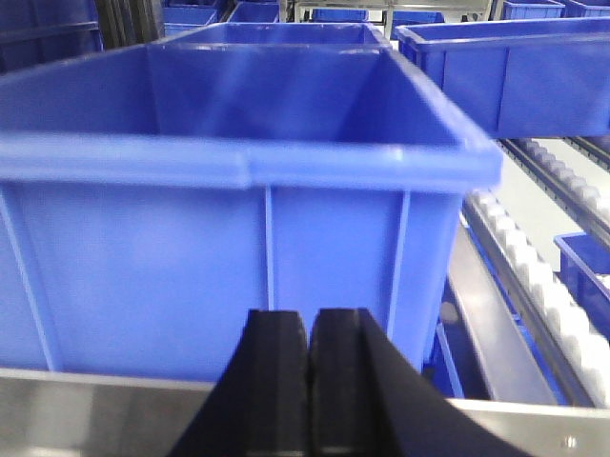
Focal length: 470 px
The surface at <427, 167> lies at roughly 21cm from the camera.
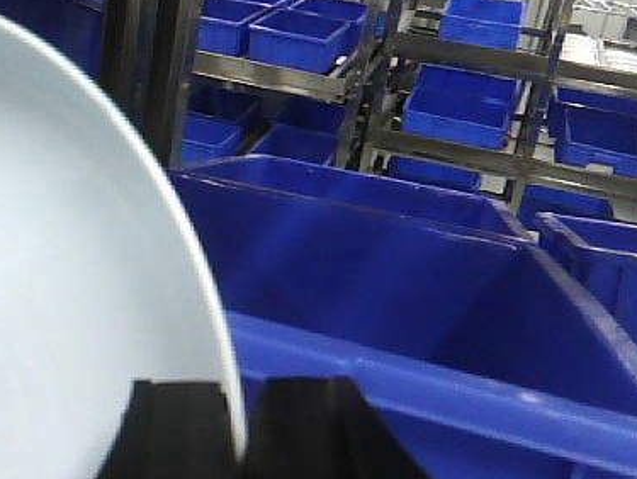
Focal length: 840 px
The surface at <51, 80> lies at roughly 13cm from the camera.
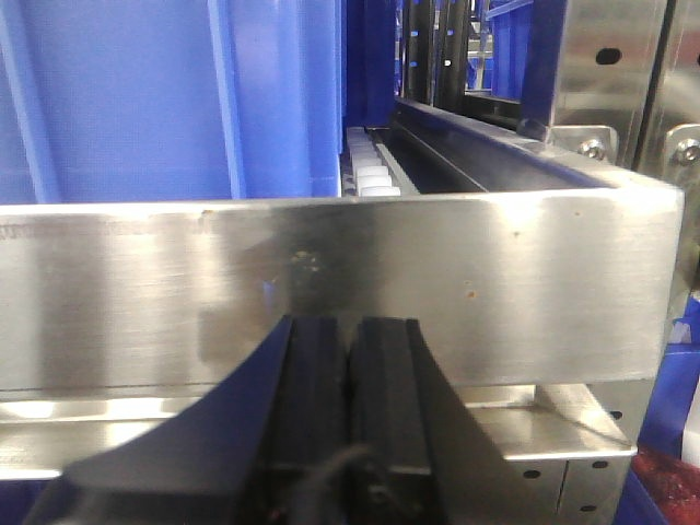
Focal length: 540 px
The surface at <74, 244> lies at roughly 17cm from the camera.
